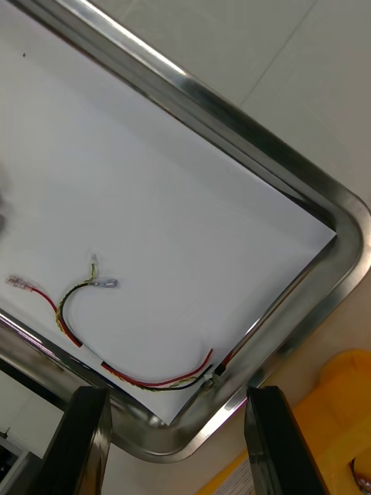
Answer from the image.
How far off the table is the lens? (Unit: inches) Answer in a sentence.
The lens's height over the table is 8.8 inches.
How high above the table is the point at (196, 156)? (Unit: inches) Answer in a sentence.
Relative to the table, the height of the point at (196, 156) is 0.0 inches.
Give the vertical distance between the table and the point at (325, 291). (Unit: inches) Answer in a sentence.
Measured up from the table, the point at (325, 291) is at 1.2 inches.
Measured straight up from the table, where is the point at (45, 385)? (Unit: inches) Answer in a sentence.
Measured up from the table, the point at (45, 385) is at 1.2 inches.
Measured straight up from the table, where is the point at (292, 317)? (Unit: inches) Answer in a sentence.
Measured up from the table, the point at (292, 317) is at 1.0 inches.
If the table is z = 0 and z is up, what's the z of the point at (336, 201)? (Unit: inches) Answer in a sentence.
The point at (336, 201) is 1.2 inches above the table.
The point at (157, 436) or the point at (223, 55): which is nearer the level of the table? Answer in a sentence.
Of the point at (157, 436) and the point at (223, 55), the point at (223, 55) is lower.
